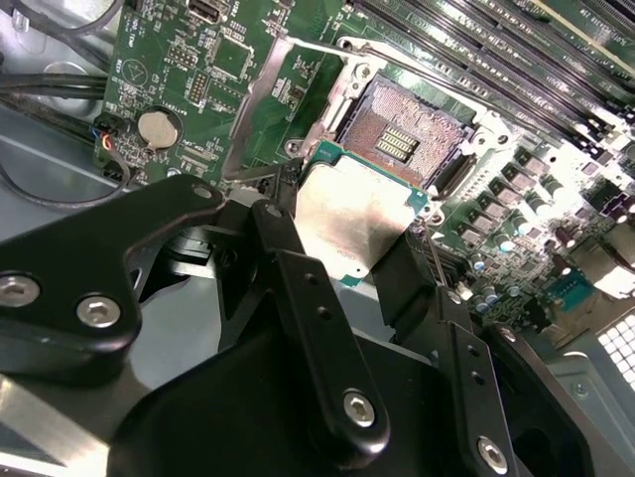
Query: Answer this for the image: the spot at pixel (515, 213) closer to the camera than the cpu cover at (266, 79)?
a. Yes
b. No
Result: b.
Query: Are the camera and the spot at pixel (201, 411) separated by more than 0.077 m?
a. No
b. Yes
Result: a.
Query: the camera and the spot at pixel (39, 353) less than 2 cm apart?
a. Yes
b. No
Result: b.
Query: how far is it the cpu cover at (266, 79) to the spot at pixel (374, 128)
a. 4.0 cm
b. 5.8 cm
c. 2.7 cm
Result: b.
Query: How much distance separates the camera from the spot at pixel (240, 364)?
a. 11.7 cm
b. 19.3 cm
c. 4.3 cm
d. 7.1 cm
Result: d.
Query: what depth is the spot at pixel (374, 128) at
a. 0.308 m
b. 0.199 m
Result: b.
